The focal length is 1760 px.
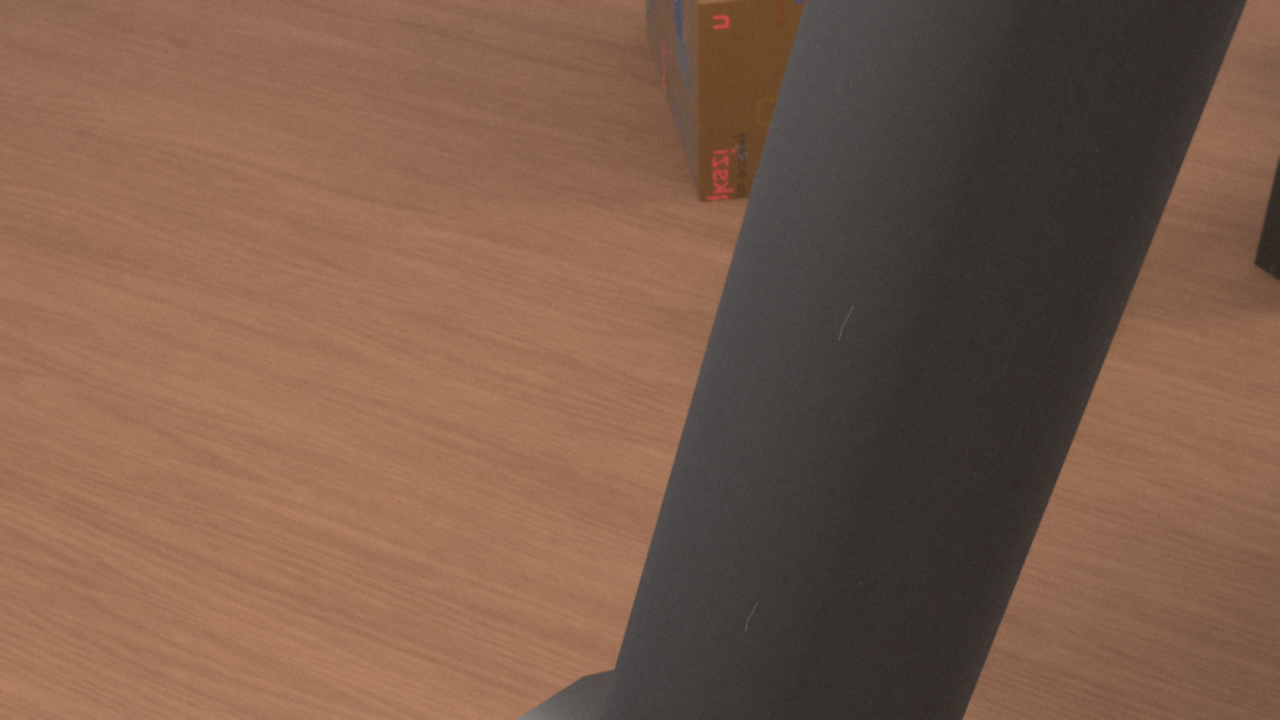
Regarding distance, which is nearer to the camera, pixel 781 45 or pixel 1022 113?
pixel 1022 113

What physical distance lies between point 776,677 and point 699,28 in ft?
1.618

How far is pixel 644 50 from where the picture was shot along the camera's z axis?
0.893 meters

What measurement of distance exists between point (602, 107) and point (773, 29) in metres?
0.138

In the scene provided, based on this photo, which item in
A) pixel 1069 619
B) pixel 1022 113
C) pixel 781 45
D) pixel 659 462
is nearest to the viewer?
pixel 1022 113

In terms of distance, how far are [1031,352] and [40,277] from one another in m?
0.592

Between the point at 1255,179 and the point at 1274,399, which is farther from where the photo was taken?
the point at 1255,179

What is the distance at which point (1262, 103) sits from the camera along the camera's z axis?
2.746ft

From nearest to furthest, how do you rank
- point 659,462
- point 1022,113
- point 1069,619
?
point 1022,113
point 1069,619
point 659,462

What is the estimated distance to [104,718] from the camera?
22.06 inches

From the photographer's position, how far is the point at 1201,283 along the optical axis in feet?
2.382

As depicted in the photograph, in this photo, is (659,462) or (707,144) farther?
(707,144)

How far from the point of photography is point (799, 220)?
0.252m

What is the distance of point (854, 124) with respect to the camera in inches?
9.51

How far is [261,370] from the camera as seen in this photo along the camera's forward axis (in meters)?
0.697

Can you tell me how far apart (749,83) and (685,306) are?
0.103 meters

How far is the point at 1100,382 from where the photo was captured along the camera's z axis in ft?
2.224

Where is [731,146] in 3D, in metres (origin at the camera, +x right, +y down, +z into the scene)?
(0.040, -0.093, 0.766)

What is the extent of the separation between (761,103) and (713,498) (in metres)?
0.502

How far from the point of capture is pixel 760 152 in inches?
30.33

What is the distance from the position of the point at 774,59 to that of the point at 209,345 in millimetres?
262

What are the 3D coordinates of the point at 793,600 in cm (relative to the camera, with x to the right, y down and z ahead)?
(2.3, 3.6, 26.6)

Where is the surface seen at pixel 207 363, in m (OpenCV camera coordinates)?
(-0.172, 0.001, 0.702)
